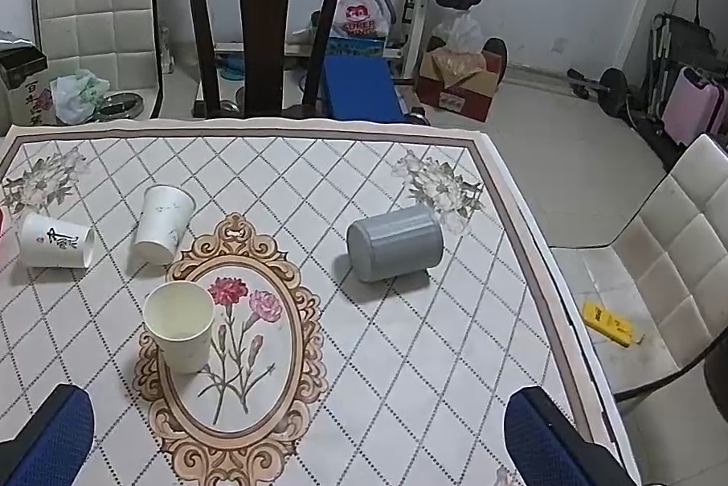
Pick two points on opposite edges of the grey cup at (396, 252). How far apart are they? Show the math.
True size ≈ 8.0 cm
Endpoints: (386, 212), (402, 276)
Size in pixels = sqrt((402 - 386)^2 + (276 - 212)^2) = 66 px
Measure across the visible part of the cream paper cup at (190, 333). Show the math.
True size ≈ 9.3 cm
Endpoints: (163, 285), (207, 363)
Size in pixels = sqrt((207 - 163)^2 + (363 - 285)^2) = 90 px
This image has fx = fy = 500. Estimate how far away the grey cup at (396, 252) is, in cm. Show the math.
Depth = focal length * true size / size in pixels = 500 * 8.0 / 66 = 60.6 cm
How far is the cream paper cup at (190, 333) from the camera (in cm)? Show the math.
Depth = focal length * true size / size in pixels = 500 * 9.3 / 90 = 51.7 cm
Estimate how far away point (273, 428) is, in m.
0.481
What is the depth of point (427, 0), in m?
2.059
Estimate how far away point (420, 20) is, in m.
2.139
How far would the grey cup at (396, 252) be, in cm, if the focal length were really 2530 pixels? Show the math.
Depth = focal length * true size / size in pixels = 2530 * 8.0 / 66 = 306.7 cm
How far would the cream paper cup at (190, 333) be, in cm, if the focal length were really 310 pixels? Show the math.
Depth = focal length * true size / size in pixels = 310 * 9.3 / 90 = 32.0 cm
